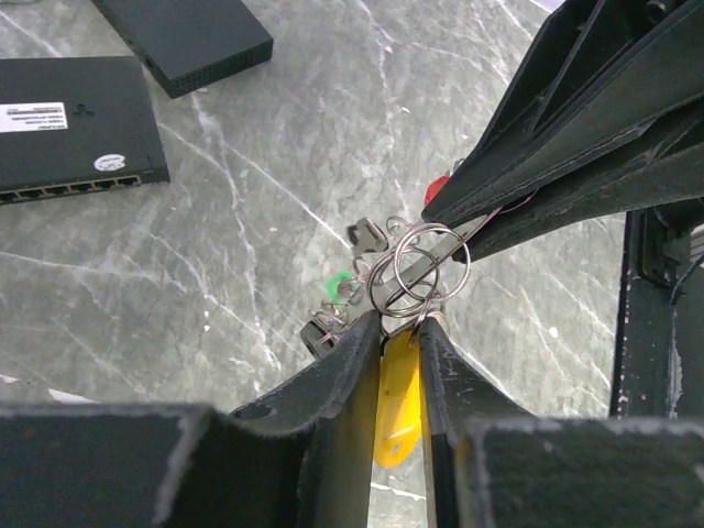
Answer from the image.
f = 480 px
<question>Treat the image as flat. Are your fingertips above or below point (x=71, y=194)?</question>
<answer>below</answer>
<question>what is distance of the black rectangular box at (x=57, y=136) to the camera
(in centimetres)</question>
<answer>32.7 centimetres</answer>
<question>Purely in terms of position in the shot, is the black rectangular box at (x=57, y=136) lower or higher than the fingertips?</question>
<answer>higher</answer>
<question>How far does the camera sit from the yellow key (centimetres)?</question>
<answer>15.2 centimetres</answer>
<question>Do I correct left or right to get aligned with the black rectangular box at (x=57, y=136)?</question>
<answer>left</answer>
